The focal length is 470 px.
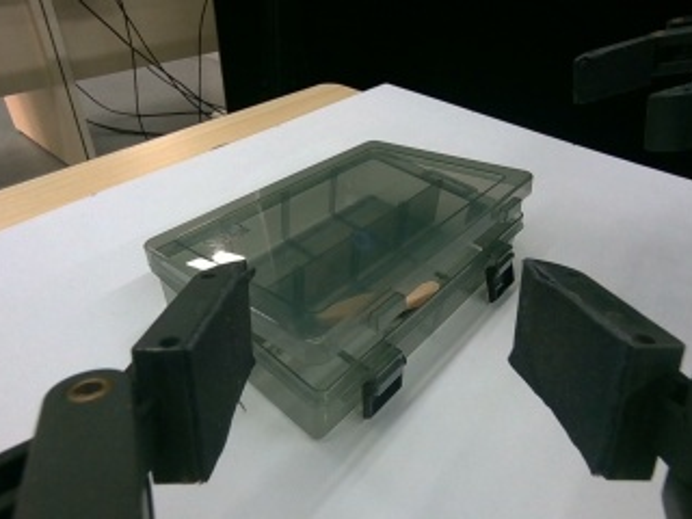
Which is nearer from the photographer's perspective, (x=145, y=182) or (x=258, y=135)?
(x=145, y=182)

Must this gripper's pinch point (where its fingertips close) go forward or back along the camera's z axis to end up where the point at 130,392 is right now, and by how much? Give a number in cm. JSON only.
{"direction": "back", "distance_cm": 4.7}

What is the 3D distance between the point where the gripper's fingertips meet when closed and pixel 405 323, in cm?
11.6

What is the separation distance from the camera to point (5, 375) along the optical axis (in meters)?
0.235

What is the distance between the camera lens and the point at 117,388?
0.216ft

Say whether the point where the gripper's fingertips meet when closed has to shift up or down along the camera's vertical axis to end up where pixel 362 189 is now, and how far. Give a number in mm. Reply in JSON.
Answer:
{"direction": "up", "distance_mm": 64}

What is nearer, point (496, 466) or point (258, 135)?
point (496, 466)

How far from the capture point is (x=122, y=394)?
0.065m

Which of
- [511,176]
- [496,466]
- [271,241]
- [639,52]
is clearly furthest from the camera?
[271,241]

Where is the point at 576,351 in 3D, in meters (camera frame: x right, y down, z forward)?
(0.040, 0.016, 0.081)

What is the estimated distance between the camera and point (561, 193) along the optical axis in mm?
425

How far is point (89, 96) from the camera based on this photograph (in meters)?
2.023

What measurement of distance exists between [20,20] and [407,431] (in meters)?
1.537

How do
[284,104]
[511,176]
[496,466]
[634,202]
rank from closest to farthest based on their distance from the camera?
[496,466] → [511,176] → [634,202] → [284,104]

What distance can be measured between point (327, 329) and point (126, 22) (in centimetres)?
160.4

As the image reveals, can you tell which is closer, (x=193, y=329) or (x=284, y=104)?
(x=193, y=329)

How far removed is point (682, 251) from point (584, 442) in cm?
36.3

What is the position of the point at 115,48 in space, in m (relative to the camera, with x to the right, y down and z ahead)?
(-0.716, -0.656, 1.453)

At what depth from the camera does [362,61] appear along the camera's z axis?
121.0 centimetres

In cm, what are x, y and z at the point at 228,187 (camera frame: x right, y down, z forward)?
(-9.8, -6.1, 39.2)

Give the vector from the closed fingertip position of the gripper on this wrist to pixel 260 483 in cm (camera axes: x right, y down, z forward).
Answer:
(-4.7, 8.9, 8.8)

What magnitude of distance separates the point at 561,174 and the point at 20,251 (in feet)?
1.499

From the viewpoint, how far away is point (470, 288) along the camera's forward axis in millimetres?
289

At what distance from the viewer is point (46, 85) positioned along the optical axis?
1.367m

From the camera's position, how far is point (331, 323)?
0.201 m

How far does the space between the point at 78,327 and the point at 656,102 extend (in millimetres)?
300

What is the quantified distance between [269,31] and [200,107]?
2.603ft
